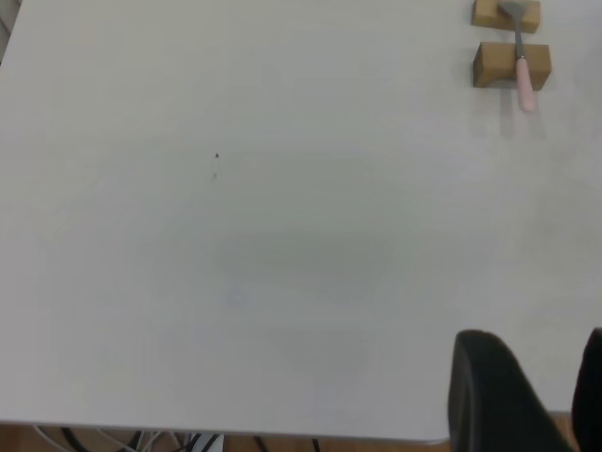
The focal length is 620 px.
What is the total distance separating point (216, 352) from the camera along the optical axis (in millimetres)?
478

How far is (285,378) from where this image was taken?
0.469m

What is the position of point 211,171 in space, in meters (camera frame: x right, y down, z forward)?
(-0.079, -0.048, 0.550)

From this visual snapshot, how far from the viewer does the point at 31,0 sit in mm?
645

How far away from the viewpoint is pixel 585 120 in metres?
0.568

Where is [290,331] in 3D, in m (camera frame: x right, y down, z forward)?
(-0.008, 0.082, 0.485)

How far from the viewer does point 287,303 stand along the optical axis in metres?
0.495

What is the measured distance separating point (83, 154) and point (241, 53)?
17.8 cm

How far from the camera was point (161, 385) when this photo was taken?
0.468m

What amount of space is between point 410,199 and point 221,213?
0.530 ft

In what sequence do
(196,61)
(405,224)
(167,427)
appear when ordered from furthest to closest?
(196,61), (405,224), (167,427)

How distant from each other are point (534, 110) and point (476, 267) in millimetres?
169

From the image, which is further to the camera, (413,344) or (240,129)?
(240,129)

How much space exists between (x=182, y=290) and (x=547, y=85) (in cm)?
38.0

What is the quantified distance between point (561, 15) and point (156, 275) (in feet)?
1.517

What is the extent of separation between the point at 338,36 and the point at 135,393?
1.247ft

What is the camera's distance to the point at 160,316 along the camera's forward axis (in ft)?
1.613

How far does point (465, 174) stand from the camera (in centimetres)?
54.5

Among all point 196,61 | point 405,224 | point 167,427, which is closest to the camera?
point 167,427

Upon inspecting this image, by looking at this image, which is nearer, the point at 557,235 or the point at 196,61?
the point at 557,235

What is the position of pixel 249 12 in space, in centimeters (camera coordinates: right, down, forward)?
(-5.1, -21.4, 63.2)

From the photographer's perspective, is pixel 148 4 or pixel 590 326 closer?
pixel 590 326

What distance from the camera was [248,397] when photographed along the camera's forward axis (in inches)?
18.23
